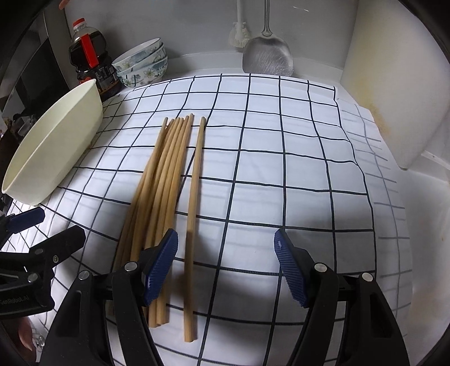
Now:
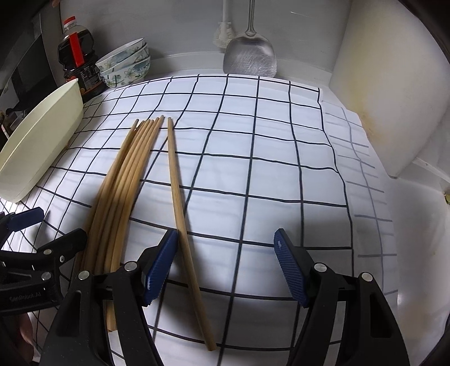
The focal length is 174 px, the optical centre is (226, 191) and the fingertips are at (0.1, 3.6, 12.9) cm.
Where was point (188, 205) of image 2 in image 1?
[233, 197]
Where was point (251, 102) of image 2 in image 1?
[275, 101]
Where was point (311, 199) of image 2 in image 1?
[338, 188]
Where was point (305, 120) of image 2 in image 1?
[325, 118]
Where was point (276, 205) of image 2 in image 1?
[309, 195]
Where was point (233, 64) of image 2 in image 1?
[252, 63]
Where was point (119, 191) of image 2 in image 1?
[160, 186]
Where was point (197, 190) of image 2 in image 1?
[239, 183]
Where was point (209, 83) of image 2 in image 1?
[232, 82]
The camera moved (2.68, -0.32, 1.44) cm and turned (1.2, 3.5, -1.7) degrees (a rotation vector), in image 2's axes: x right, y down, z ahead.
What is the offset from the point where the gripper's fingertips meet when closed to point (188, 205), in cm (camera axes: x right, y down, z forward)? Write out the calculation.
Match in image 1: (233, 197)
Lens distortion: small
Corrected for the turn = (233, 197) rotated by (-1.2, -3.5, 1.7) degrees = (222, 201)
Disparity in x = 222 − 188 = 34 px
Pixels from centre = 222 − 226 = -4 px
Depth = (focal length × move right − pixels from centre × move ahead) ÷ disparity = (174 × 2.68 − (-4) × 1.44) ÷ 34 = (466.32 − (-5.76)) ÷ 34 = 472.08 ÷ 34 = 13.9 cm
Right of the camera = (x − centre x) × depth ÷ focal length = (188 − 226) × 13.9 ÷ 174 = -3.0 cm
Down from the camera = (y − centre y) × depth ÷ focal length = (205 − 191) × 13.9 ÷ 174 = 1.1 cm
Offset = (right, down, depth) − fingertips = (-3.0, 1.1, 13.9) − (0.1, 3.6, 12.9) = (-3.1, -2.5, 1.0) cm
Is that point where the fingertips would close? no
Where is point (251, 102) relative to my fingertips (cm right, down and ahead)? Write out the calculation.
Match in image 1: (275, 101)
Lens distortion: too large to triangulate
Depth by eye ≈ 21.2 cm
Right of the camera ≈ 3.4 cm
Down from the camera ≈ -12.1 cm
Offset = (right, down, depth) − fingertips = (3.4, -12.1, 21.2) − (0.1, 3.6, 12.9) = (3.3, -15.7, 8.3) cm
Is that point where the fingertips would close? no
